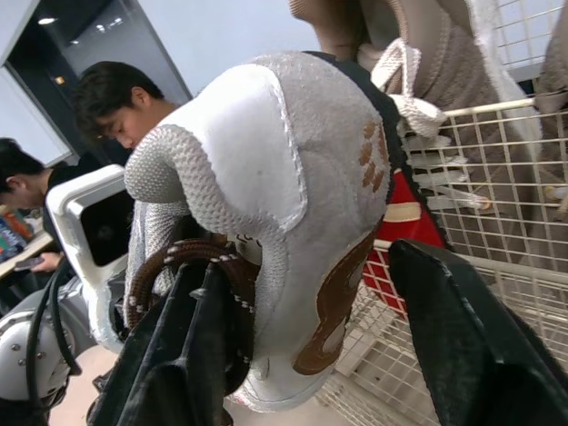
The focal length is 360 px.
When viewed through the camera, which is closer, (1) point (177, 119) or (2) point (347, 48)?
(1) point (177, 119)

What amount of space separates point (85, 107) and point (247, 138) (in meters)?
0.999

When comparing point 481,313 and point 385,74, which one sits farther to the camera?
point 385,74

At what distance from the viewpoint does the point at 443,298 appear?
70 mm

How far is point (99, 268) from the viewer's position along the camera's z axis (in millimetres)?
194

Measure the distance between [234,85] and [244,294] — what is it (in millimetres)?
43

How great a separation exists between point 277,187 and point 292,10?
0.186 meters

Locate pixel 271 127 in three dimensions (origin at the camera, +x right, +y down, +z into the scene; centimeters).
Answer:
(-0.2, -1.6, 6.7)

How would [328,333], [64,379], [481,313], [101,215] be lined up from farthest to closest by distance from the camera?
[64,379], [101,215], [328,333], [481,313]

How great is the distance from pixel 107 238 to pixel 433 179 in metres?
0.200

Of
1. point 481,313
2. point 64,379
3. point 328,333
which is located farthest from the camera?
point 64,379

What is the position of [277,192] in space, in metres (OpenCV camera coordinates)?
(-0.001, -0.004, 0.067)

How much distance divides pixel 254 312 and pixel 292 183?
0.097 feet

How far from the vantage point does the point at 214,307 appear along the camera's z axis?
0.070 m

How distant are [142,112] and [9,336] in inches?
31.53

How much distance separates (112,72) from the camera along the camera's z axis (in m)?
0.897

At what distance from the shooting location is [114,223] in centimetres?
19.4

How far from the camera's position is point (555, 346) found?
241 millimetres

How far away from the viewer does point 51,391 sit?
255 millimetres

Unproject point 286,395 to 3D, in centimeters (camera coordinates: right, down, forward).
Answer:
(0.1, 5.1, 9.8)

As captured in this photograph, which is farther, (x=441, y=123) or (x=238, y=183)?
(x=441, y=123)

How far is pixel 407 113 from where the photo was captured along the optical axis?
7.66 inches

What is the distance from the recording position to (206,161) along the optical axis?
0.062 metres
